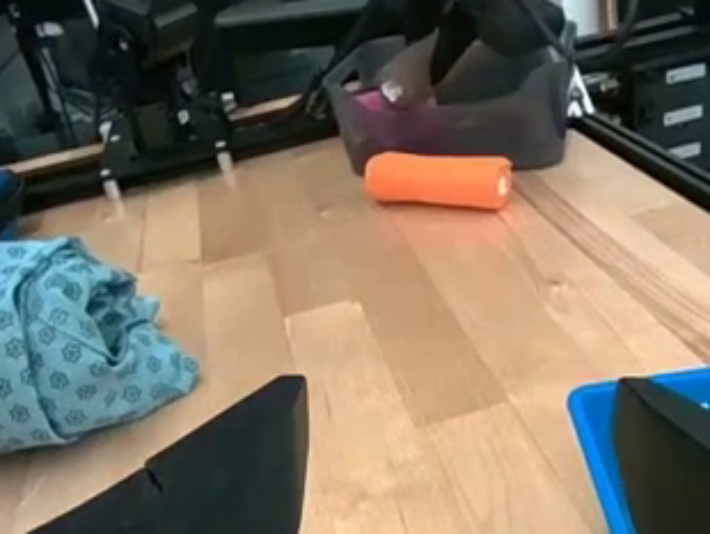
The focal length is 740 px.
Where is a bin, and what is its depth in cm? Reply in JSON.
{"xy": [477, 129], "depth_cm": 59.2}
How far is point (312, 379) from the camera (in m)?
0.432
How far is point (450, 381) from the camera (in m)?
0.407
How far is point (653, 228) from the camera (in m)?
0.502
